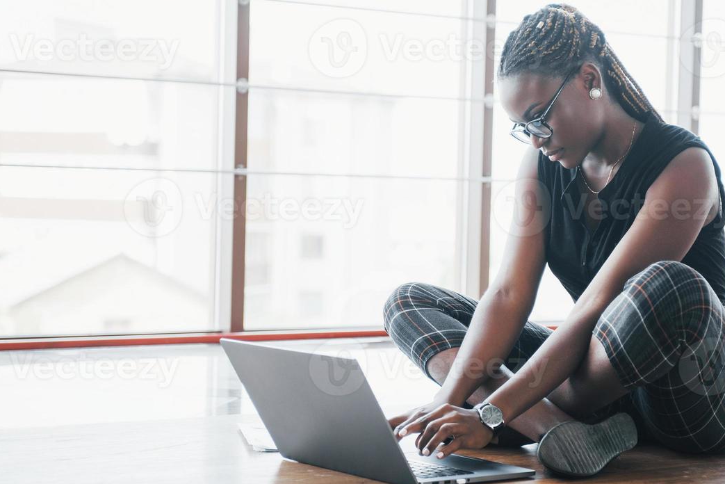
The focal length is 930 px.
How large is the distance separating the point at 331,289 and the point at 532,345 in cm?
256

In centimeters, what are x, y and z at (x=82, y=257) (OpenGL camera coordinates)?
(-115, -6, -385)

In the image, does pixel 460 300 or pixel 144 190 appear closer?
pixel 460 300

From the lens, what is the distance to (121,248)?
12.8 feet

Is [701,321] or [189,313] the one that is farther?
[189,313]

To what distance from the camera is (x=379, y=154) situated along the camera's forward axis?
4.28 meters

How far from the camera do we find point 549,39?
1.50 metres

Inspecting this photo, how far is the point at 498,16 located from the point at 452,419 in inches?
134

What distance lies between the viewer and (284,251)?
4.14 meters

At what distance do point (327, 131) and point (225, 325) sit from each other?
975mm

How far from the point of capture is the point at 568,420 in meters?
1.45

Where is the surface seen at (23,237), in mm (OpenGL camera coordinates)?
(-1358, 19, -3771)

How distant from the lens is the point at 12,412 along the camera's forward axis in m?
2.32

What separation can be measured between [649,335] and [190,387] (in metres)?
1.73

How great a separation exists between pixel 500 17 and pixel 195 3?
1448 millimetres

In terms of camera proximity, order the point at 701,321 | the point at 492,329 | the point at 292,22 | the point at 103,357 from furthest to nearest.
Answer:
the point at 292,22, the point at 103,357, the point at 492,329, the point at 701,321

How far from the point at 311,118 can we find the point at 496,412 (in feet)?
9.72

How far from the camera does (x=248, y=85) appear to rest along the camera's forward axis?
3940 mm

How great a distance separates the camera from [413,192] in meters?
4.35

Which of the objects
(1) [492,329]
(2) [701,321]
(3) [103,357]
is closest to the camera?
(2) [701,321]

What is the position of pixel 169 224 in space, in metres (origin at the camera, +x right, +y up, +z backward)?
(-0.81, 0.07, -3.95)

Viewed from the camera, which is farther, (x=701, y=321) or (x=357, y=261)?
(x=357, y=261)

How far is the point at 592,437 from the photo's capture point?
140cm
